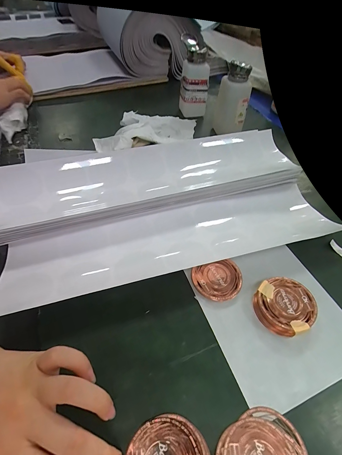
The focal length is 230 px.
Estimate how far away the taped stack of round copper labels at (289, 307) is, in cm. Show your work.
Edge pixels: (253, 306), (317, 306)
Physical size ~ 7.3 cm
Apparent size = 317 - 253 = 64 px
Distance = focal length * physical size / apparent size = 230 * 7.3 / 64 = 26.2 cm
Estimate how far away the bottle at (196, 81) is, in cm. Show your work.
Edge pixels: (193, 36), (190, 118)
Physical size ~ 18.1 cm
Apparent size = sqrt((193 - 190)**2 + (118 - 36)**2) = 82 px
Distance = focal length * physical size / apparent size = 230 * 18.1 / 82 = 50.8 cm
